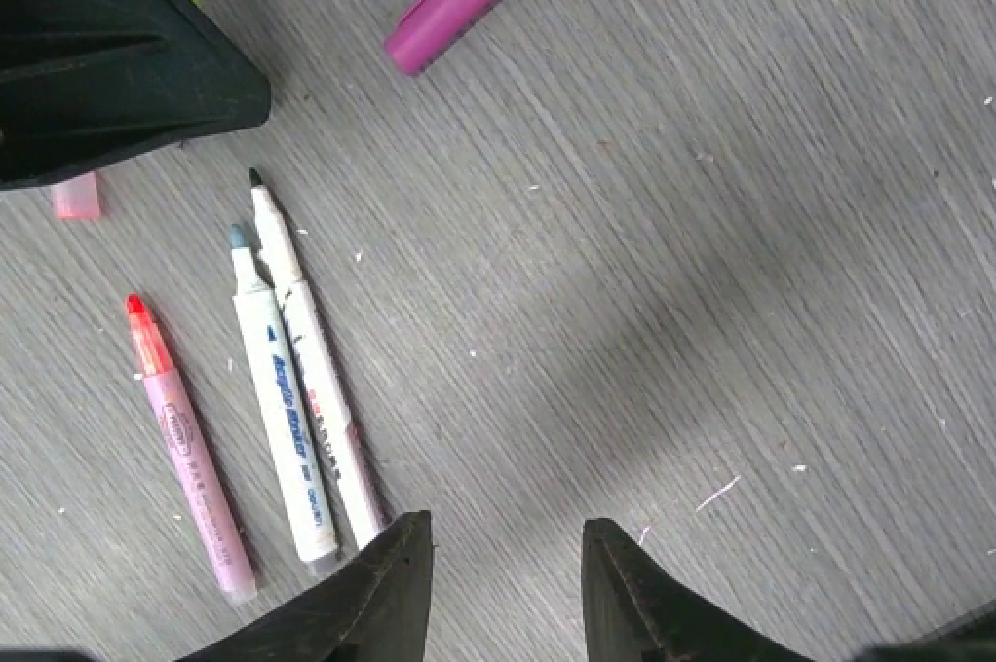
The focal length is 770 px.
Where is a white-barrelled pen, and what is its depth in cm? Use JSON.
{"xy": [260, 316], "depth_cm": 23.1}
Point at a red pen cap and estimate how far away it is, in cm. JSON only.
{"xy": [429, 41], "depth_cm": 20.3}
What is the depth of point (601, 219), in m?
0.217
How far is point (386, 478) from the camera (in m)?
0.247
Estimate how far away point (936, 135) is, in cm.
19.9
